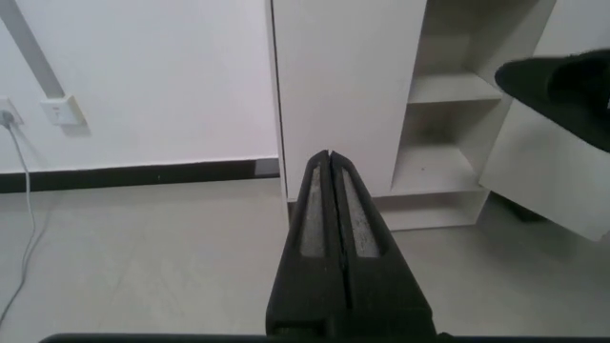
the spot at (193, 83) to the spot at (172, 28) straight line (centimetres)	11.4
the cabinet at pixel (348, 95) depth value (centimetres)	48.1
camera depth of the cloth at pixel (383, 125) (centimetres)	not in the image
